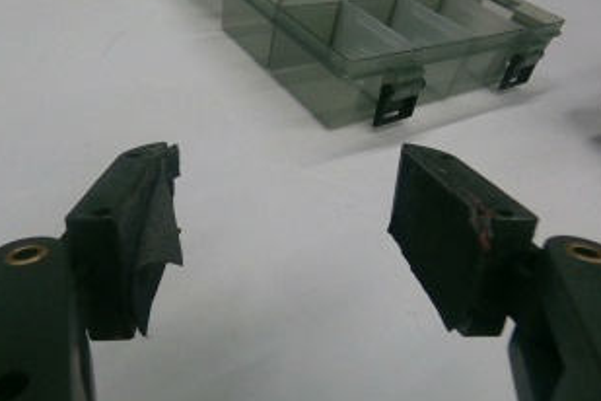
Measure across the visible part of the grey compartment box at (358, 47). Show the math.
True size ≈ 25.6 cm
Edges: (244, 47), (545, 47)
Size in pixels = 545 - 244 = 301 px
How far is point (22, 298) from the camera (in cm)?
6.3
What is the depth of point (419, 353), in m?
0.19
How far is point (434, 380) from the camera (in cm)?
18.4
